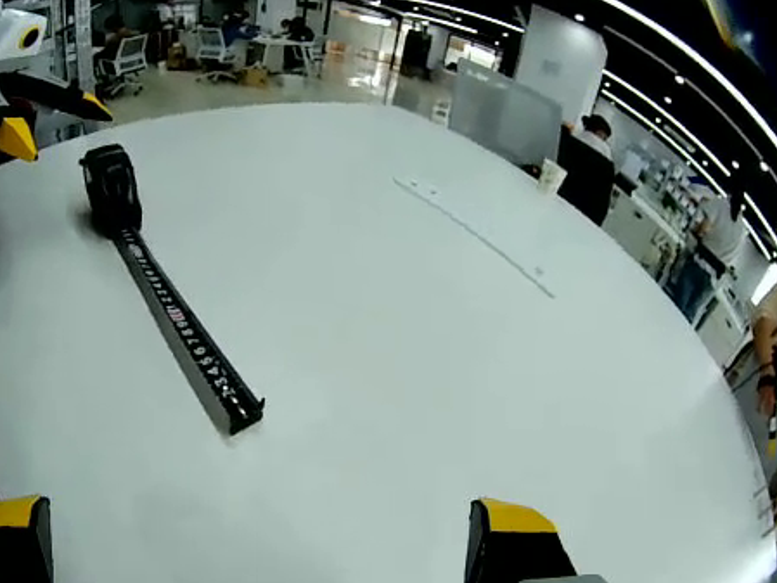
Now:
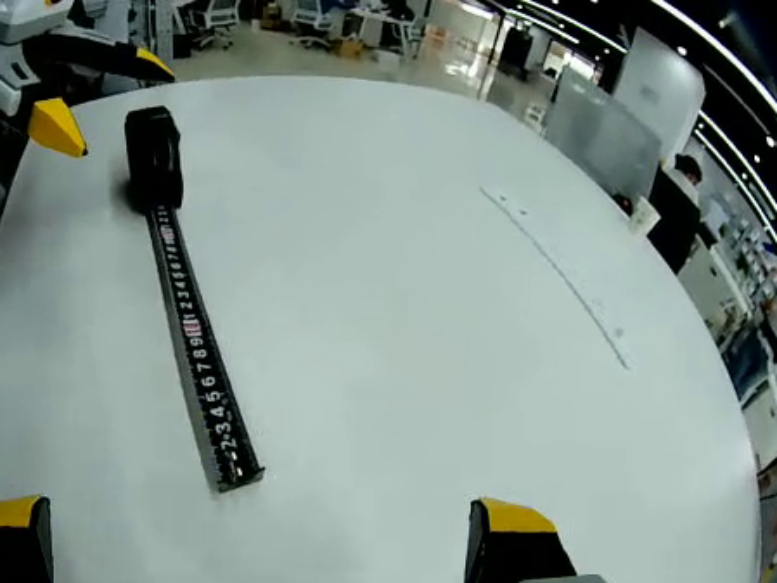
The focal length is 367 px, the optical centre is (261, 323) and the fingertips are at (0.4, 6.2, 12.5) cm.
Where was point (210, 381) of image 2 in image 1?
[204, 357]
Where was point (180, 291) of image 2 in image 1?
[159, 290]
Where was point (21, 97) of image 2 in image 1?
out of view
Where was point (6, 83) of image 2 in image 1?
out of view
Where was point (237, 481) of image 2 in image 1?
[245, 426]
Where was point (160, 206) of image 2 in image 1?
[123, 230]
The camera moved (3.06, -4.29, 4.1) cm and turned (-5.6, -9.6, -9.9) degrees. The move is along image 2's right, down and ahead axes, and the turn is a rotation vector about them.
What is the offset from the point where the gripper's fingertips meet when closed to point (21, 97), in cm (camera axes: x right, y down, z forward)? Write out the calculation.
Same point in image 1: out of view, so can't triangulate
Depth by eye ≈ 15.6 cm
Right of the camera ≈ -14.6 cm
Down from the camera ≈ -13.8 cm
Offset = (right, down, depth) - fingertips = (-14.6, -13.8, 15.6) - (0.4, 6.2, 12.5) = (-15.0, -20.0, 3.1) cm
Between the fingers? no
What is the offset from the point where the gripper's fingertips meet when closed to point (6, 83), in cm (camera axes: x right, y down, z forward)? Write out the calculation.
Same point in image 1: out of view, so can't triangulate
Depth by eye ≈ 14.7 cm
Right of the camera ≈ -15.6 cm
Down from the camera ≈ -14.7 cm
Offset = (right, down, depth) - fingertips = (-15.6, -14.7, 14.7) - (0.4, 6.2, 12.5) = (-16.0, -20.9, 2.2) cm
Between the fingers? no
